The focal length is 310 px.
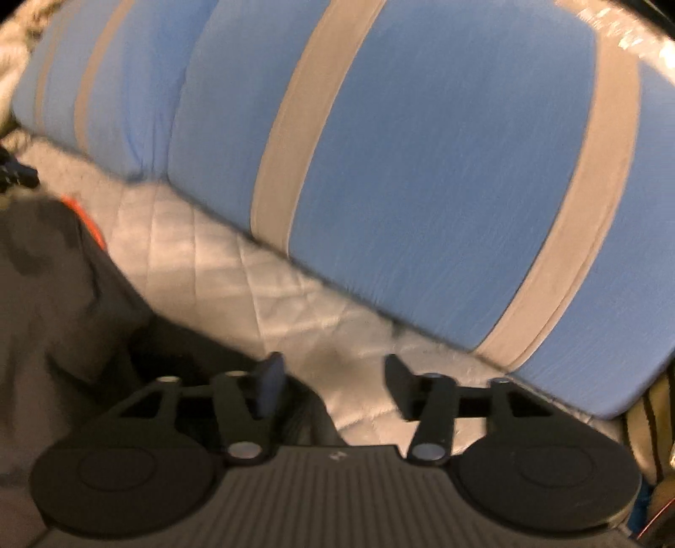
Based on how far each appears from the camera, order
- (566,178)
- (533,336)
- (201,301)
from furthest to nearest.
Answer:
1. (201,301)
2. (533,336)
3. (566,178)

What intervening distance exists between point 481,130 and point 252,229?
0.649 ft

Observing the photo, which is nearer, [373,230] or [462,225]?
[462,225]

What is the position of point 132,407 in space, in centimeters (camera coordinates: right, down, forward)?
(-5.5, 3.3, 6.8)

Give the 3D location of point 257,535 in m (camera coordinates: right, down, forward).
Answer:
(-0.012, 0.039, 0.037)

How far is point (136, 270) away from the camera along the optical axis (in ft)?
0.72

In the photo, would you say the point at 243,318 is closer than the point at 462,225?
No

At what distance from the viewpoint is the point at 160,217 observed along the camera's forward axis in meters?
0.27

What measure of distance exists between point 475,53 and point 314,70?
0.349ft

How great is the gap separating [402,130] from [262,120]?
4.27 inches

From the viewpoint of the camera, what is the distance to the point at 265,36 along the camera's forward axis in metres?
0.18

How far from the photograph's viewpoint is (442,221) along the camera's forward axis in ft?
0.61

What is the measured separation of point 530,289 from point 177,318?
24.0 centimetres

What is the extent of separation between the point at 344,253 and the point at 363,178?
0.06m

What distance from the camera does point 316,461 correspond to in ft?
0.18

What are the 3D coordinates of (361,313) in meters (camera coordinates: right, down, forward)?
(0.020, 0.020, 0.243)

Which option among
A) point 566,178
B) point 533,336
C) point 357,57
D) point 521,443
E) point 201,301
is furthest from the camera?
point 201,301

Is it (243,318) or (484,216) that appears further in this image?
(243,318)

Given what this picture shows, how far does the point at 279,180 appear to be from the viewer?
22.8 centimetres

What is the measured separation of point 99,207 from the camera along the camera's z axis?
260 mm

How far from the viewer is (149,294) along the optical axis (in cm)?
20.8

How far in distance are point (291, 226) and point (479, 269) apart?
14.3cm

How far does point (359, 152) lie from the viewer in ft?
0.63
